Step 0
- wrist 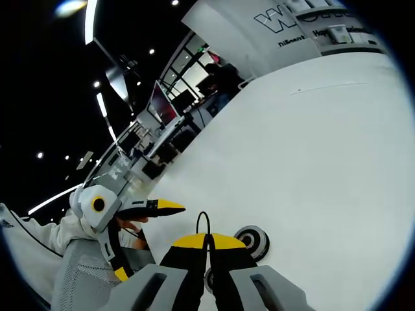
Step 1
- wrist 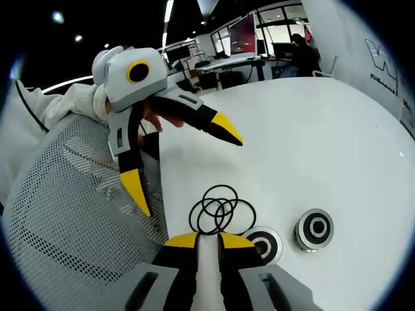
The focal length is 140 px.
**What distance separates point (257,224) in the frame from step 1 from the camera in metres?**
That's 0.125 metres.

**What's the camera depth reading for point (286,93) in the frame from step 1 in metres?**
About 0.346 metres from the camera.

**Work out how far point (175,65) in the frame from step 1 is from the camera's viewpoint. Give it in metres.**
2.694 metres or so.

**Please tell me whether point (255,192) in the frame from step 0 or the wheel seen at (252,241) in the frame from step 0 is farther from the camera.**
That's point (255,192) in the frame from step 0.

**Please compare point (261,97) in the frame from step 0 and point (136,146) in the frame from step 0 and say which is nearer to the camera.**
Point (261,97) in the frame from step 0, it seems.

